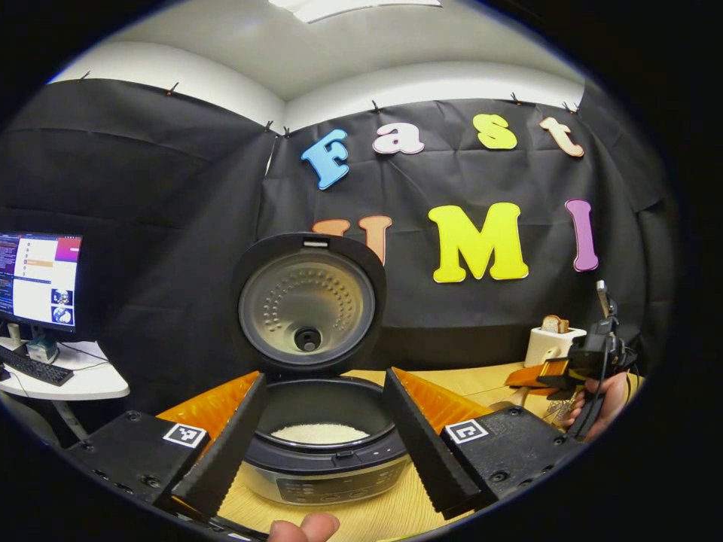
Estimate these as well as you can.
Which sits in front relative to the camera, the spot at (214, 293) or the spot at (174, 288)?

The spot at (174, 288)

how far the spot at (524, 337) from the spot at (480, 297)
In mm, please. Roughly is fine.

Approx. 242 mm

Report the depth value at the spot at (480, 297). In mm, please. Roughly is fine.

Approx. 706 mm

